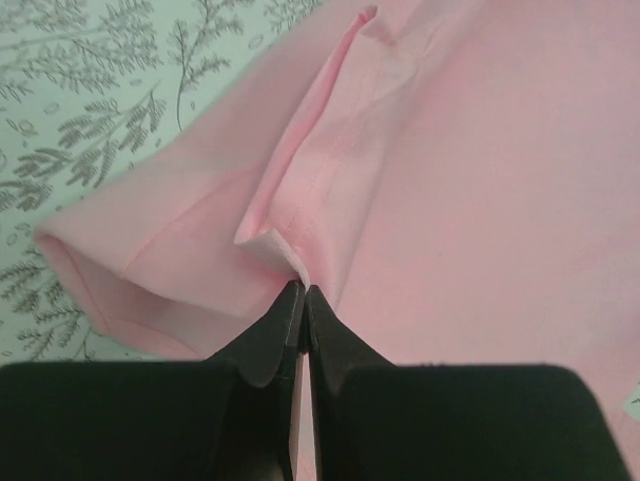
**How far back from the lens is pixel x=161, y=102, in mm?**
237 mm

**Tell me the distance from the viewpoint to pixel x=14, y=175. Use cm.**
21.7 cm

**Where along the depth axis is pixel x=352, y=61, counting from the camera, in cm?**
25.0 cm

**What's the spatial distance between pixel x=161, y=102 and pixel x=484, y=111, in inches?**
8.5 in

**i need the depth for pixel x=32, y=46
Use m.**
0.218 m

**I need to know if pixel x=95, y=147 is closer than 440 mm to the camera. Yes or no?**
yes

